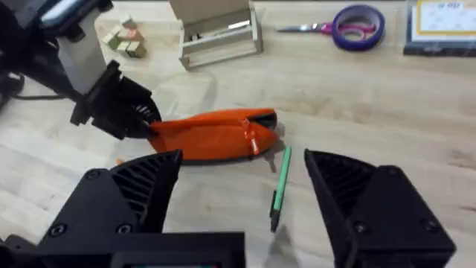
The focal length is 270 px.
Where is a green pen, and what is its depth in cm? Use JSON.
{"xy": [278, 194], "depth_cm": 43.5}
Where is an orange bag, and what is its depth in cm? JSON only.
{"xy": [227, 134], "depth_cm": 43.5}
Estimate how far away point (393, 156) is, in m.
0.42
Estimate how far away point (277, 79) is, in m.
0.56
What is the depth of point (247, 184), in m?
0.47
